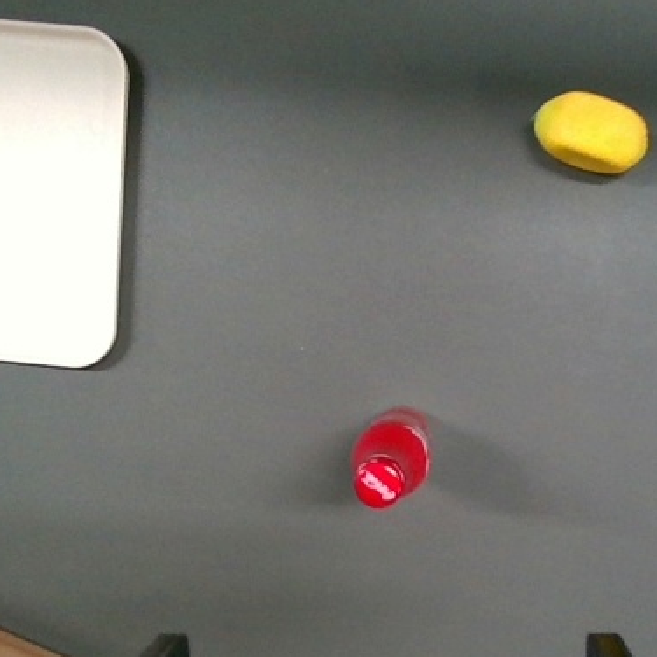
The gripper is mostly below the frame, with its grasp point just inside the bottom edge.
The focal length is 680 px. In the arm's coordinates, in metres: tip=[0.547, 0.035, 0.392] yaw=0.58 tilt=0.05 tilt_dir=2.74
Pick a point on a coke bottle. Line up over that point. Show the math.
Coke bottle: pixel (389, 459)
Where the gripper would land: (423, 455)
Gap right in the image ≈ -0.018 m
Gap up in the image ≈ 0.006 m
Image right, in the arm's axes = (cos(yaw), sin(yaw)) = (cos(0.58), sin(0.58)) = (0.836, 0.548)
Image up, in the arm's axes = (-sin(yaw), cos(yaw)) = (-0.548, 0.836)
Move = gap right × image right + gap up × image up = -0.018 × (0.836, 0.548) + 0.006 × (-0.548, 0.836) = (-0.018, -0.005) m
Goal = tip + move = (0.547, 0.035) + (-0.018, -0.005) = (0.529, 0.030) m
Length of the move = √((-0.018)² + (-0.005)²) = 0.019 m
Lined up to begin with (within 0.02 m)? 0.019 < 0.02, so yes
